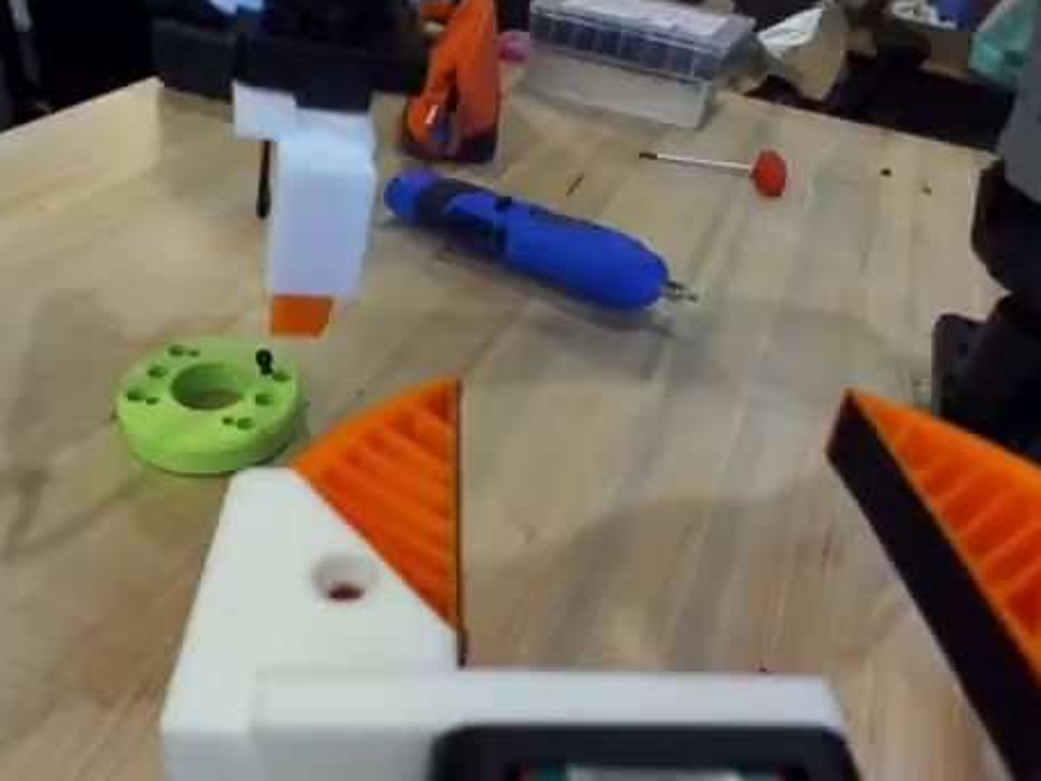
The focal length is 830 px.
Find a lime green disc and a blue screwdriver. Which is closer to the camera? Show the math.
Lime green disc: at (211, 405), depth ~ 42.5 cm
Blue screwdriver: at (576, 254), depth ~ 51.9 cm
Comparison: 42.5 < 51.9
Closer: lime green disc
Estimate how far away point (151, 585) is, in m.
0.337
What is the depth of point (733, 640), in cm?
34.2
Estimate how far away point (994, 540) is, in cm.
16.3
